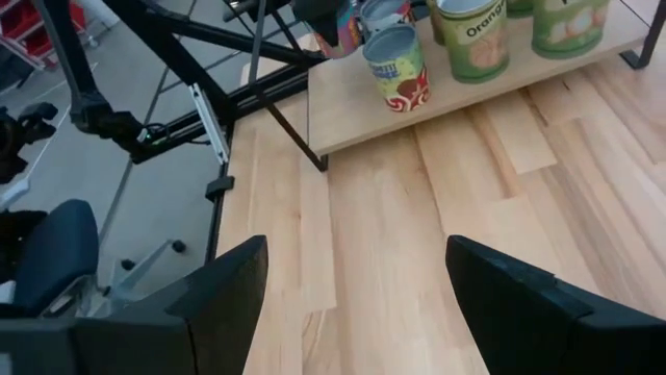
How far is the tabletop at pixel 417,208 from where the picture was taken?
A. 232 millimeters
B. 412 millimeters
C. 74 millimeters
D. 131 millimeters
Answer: B
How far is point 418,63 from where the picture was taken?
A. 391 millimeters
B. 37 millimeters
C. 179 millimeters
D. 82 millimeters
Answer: A
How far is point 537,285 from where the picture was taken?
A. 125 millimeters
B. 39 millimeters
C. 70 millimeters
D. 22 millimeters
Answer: C
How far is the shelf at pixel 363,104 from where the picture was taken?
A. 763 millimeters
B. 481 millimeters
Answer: B
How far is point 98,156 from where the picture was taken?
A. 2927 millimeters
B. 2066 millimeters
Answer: A
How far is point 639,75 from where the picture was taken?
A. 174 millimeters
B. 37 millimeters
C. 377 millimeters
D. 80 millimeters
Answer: C
